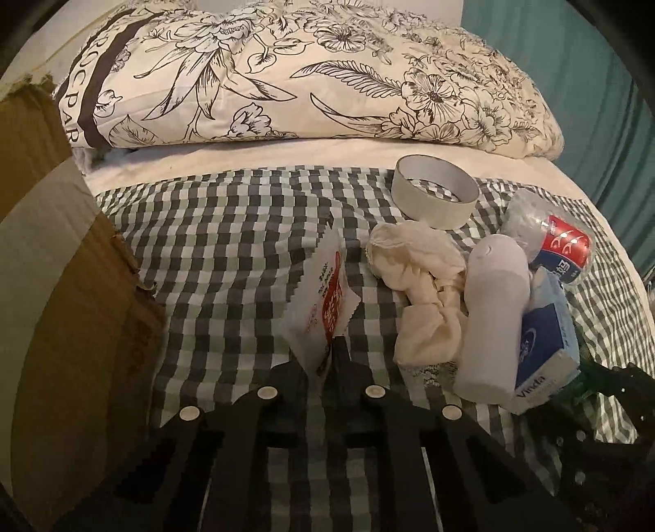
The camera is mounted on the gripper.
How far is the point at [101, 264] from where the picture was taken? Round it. Somewhere near 0.07 meters.
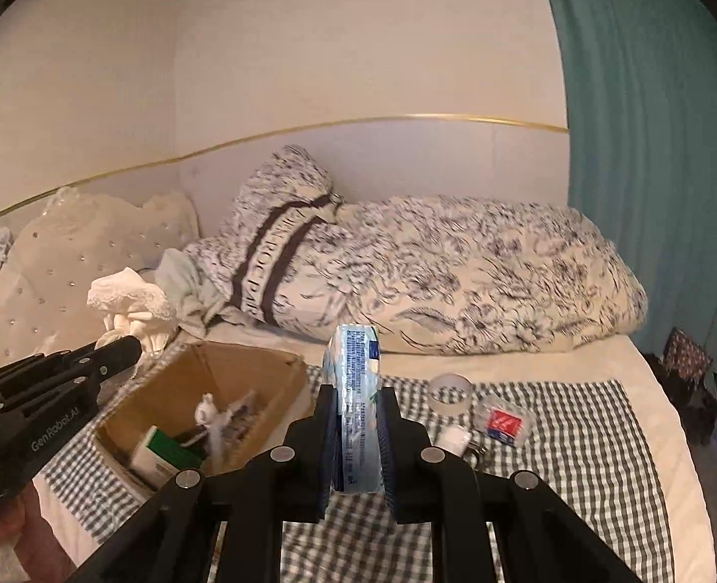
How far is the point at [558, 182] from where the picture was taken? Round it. Somewhere near 1.05 meters.
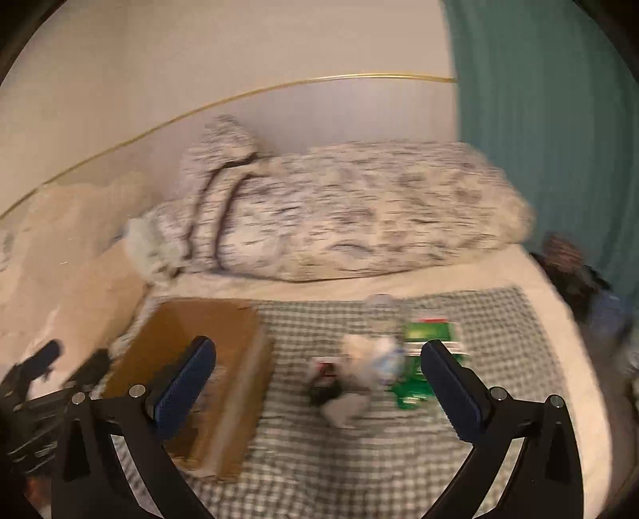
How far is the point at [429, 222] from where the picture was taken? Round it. Somewhere near 0.59 meters.
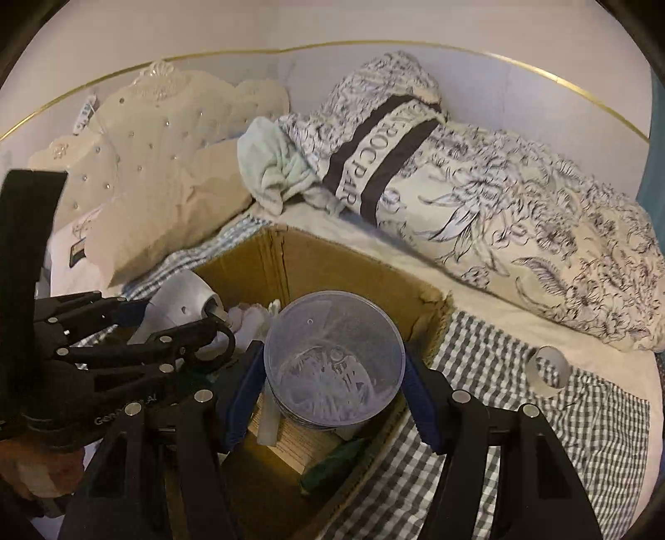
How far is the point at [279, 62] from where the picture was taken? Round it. Somewhere near 1.19 meters.
